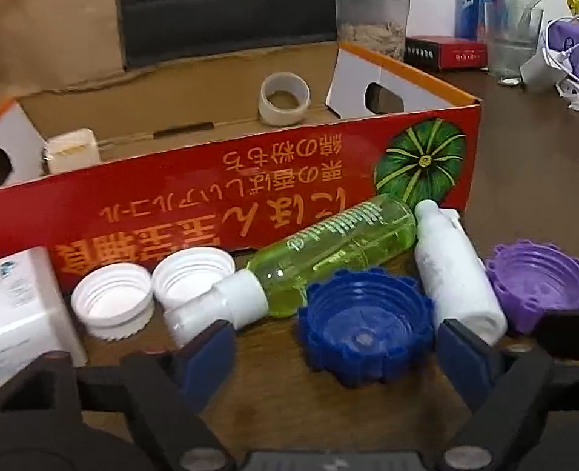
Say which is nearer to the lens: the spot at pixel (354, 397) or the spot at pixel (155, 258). The spot at pixel (354, 397)
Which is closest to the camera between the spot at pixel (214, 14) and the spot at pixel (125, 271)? The spot at pixel (125, 271)
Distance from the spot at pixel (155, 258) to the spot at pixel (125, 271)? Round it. 2 cm
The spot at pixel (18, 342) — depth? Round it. 15 cm
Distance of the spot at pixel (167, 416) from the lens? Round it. 8 cm
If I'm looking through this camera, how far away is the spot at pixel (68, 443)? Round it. 6 cm
